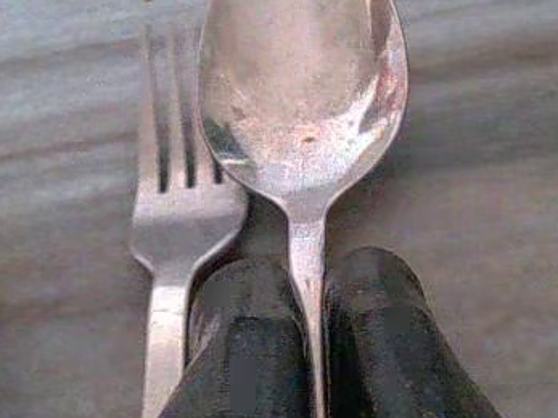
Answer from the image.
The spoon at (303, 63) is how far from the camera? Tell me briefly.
12.6 cm.
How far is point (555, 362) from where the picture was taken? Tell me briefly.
9.1 cm, roughly.
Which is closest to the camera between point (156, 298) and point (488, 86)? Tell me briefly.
Point (156, 298) is nearer the lens.
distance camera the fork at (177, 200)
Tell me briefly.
Maybe 11.9 cm.
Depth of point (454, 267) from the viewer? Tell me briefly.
The camera is 10.4 cm from point (454, 267).
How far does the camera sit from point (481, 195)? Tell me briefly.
Roughly 11.1 cm.
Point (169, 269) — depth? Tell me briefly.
Estimated at 10.8 cm.
